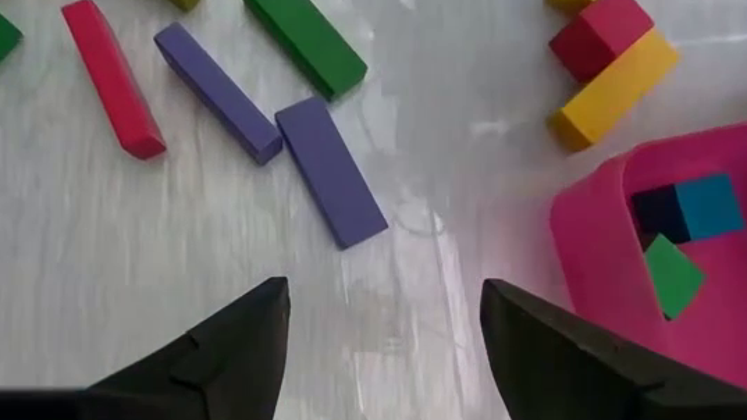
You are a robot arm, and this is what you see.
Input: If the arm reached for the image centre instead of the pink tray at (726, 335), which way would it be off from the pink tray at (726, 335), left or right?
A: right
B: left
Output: B
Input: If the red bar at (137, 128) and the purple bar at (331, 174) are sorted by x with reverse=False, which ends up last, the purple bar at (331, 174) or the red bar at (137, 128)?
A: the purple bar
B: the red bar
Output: A
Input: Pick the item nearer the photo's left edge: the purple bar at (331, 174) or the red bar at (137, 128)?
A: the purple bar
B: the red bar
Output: B
